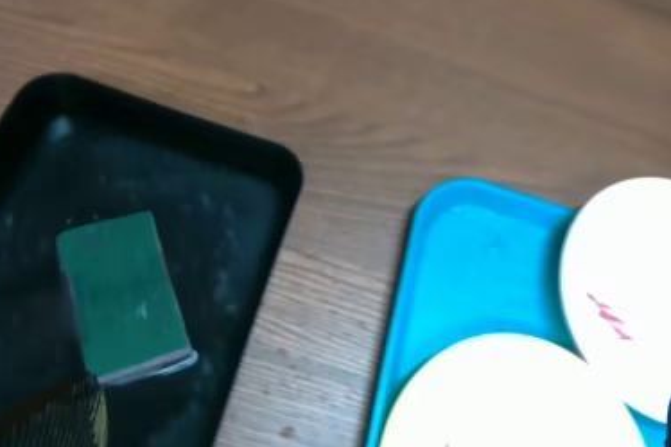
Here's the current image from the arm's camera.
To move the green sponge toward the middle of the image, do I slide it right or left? right
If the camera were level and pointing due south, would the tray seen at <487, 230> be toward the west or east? west
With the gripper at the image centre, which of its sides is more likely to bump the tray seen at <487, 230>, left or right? right
